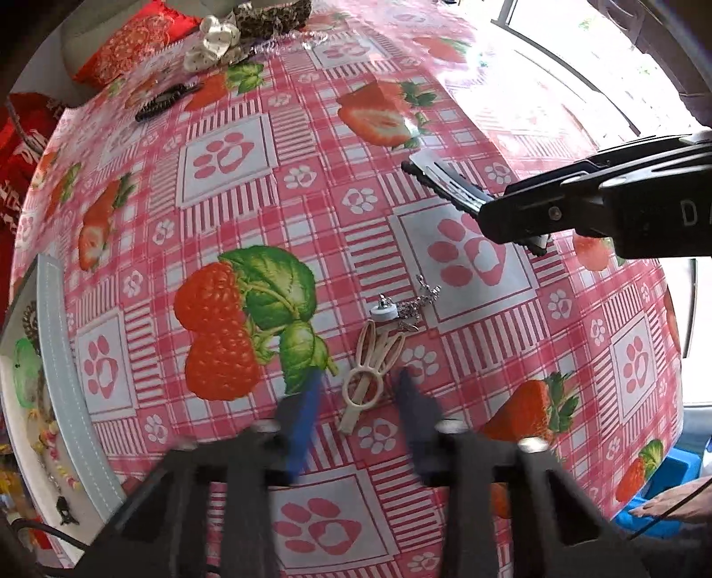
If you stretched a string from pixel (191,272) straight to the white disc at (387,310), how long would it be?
11.4 centimeters
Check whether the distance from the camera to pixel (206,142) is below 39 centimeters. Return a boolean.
true
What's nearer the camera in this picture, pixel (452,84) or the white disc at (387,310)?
the white disc at (387,310)
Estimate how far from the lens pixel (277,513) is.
11.3 centimeters
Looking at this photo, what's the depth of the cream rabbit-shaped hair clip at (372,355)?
13.0 centimeters
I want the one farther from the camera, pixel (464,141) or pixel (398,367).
pixel (464,141)
